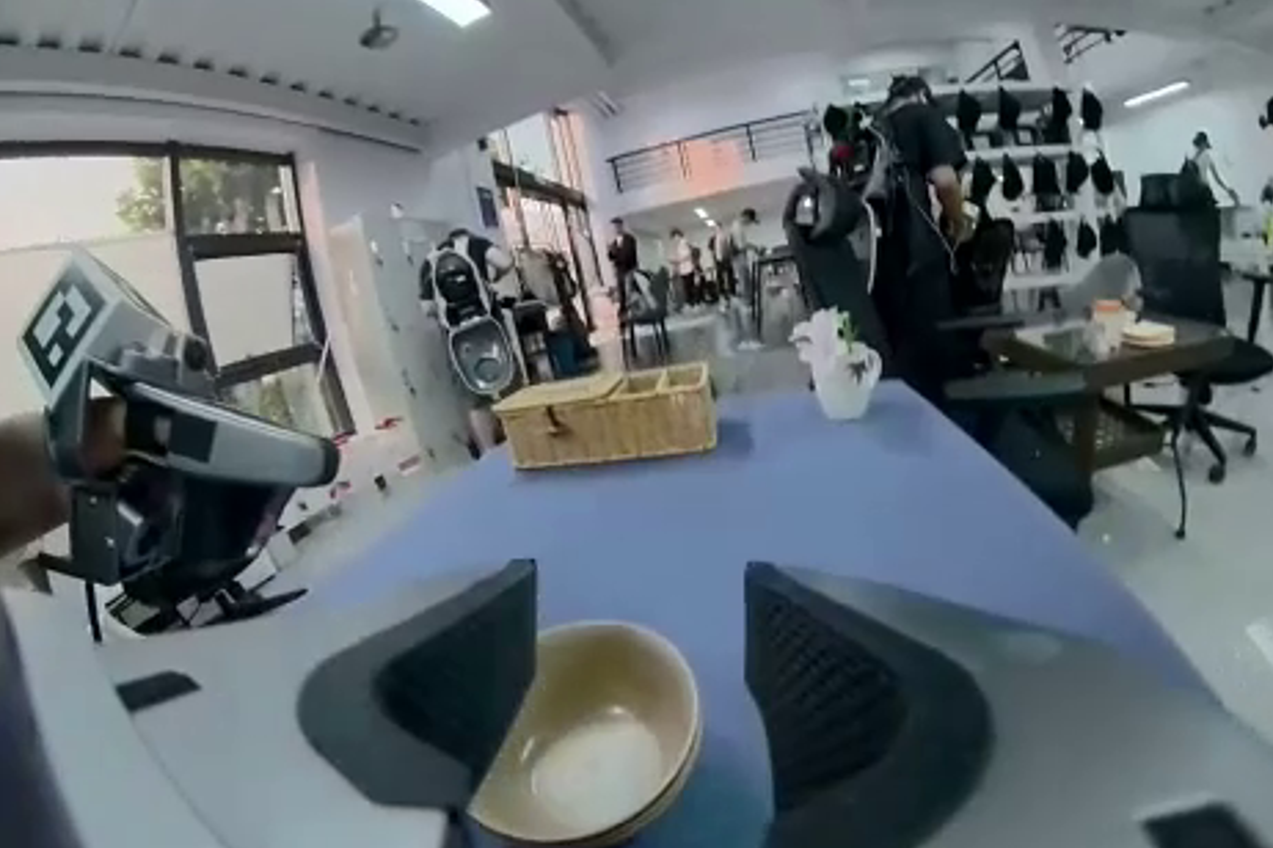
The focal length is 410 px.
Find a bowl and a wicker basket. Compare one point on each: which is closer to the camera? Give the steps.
Bowl: pixel (599, 747), depth: about 17.8 cm
Wicker basket: pixel (613, 414), depth: about 56.5 cm
Compare the depths: 17.8 < 56.5
Closer to the camera: bowl
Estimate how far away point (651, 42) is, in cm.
274.1
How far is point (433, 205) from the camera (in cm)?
355.8
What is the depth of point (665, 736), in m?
0.170
